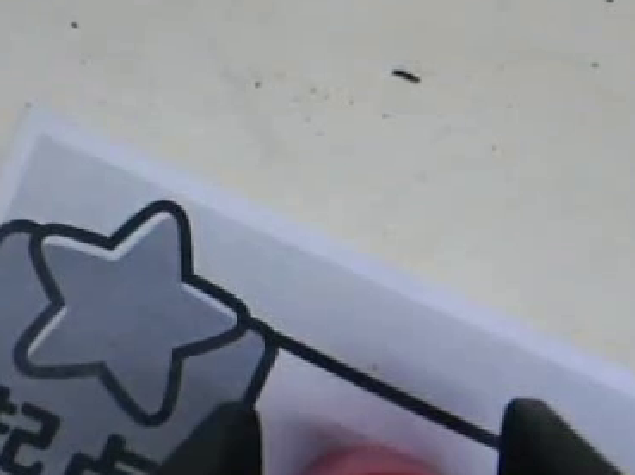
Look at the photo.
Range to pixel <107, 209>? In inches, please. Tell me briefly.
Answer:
6.0 inches.
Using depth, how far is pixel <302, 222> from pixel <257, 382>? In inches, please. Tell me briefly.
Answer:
Around 1.2 inches.
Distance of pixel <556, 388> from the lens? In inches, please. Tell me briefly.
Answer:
I'd estimate 5.8 inches.
